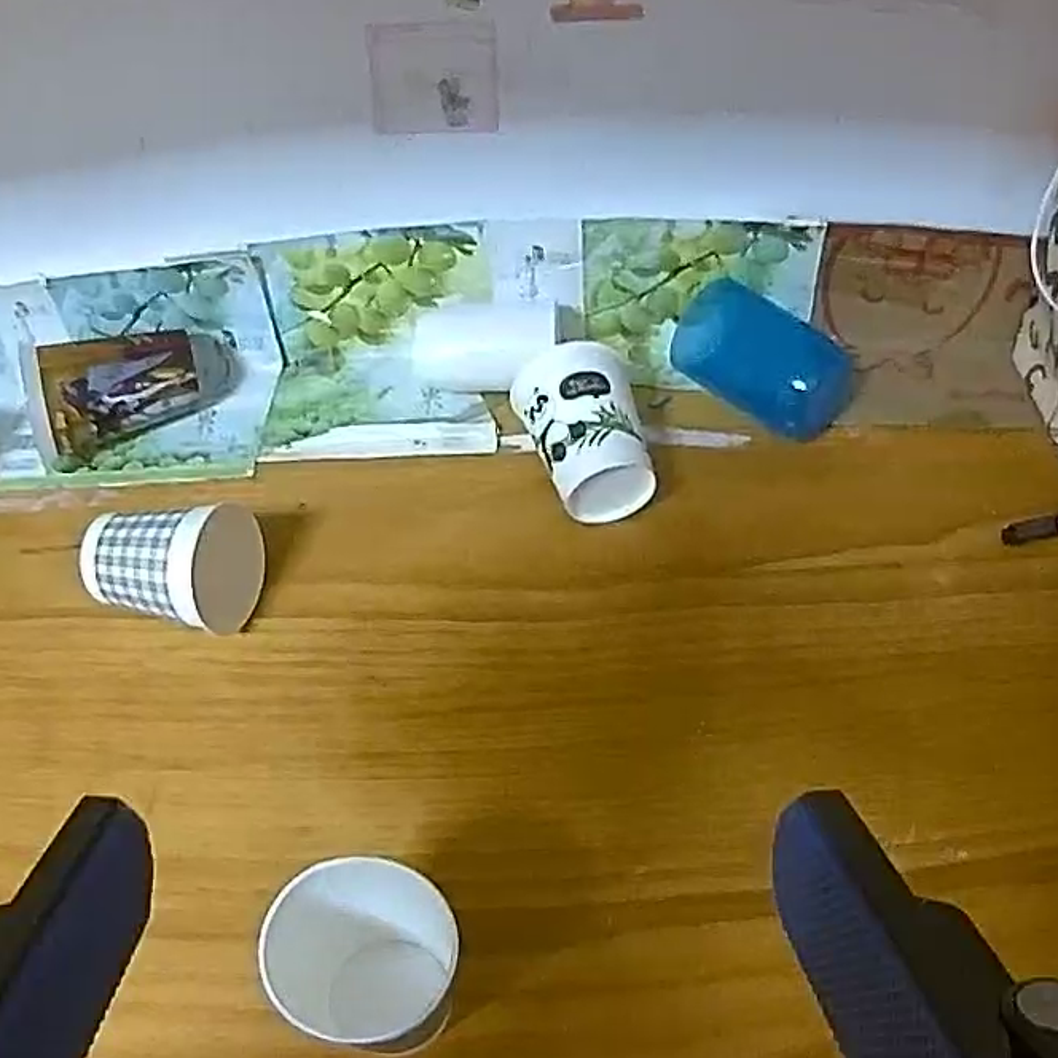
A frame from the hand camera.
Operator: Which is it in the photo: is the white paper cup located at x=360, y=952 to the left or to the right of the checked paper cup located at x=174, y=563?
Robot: Right.
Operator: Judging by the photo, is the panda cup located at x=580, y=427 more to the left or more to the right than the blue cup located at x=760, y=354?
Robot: Left.
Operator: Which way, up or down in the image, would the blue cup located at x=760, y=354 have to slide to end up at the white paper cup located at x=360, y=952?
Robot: Down.
